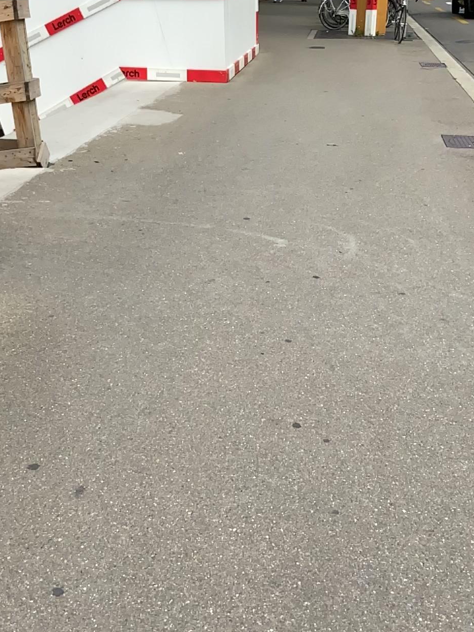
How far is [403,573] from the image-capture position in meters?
1.98

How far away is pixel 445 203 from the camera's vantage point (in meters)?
4.95

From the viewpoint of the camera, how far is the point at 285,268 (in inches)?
155

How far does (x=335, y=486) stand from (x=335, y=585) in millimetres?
404

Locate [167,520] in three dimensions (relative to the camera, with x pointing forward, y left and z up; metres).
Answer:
(2.17, 0.19, -0.55)

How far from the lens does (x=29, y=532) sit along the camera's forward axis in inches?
83.2

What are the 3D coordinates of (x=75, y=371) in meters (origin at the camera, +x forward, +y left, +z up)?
(2.93, 0.58, -0.20)

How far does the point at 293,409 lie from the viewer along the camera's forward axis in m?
2.70

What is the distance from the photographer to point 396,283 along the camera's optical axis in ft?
12.3

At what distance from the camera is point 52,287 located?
369 centimetres

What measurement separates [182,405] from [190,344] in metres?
0.47

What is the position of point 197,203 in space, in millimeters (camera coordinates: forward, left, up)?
(4927, 238, 682)

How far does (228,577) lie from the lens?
6.45 ft

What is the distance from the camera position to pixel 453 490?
2296 millimetres

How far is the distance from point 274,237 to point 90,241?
0.97 metres
